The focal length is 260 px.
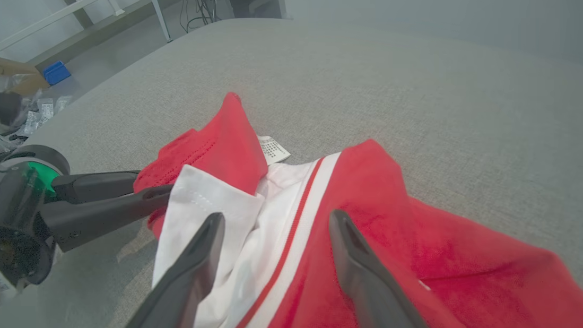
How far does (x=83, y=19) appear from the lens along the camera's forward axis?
130.5 centimetres

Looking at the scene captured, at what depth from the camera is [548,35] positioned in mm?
421

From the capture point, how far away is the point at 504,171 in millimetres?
169

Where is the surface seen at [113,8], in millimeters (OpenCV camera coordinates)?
(-961, -847, 1354)

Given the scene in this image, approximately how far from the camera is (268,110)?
0.26 m

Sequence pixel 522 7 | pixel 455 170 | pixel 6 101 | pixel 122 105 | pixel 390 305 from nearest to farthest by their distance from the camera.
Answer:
pixel 390 305, pixel 6 101, pixel 455 170, pixel 122 105, pixel 522 7

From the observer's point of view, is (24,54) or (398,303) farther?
(24,54)

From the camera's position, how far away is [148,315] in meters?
0.06

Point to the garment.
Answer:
(411,238)

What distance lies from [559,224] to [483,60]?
0.19m

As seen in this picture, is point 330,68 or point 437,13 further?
point 437,13

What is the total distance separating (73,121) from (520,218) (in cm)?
48.7

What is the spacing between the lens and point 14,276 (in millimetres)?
107

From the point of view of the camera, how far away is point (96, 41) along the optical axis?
131.0 cm

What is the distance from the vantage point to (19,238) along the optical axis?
0.11 metres

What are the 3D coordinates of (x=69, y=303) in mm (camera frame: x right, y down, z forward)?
(-164, 104, 174)

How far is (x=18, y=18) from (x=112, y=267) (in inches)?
66.60

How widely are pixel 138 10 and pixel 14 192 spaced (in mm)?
1644
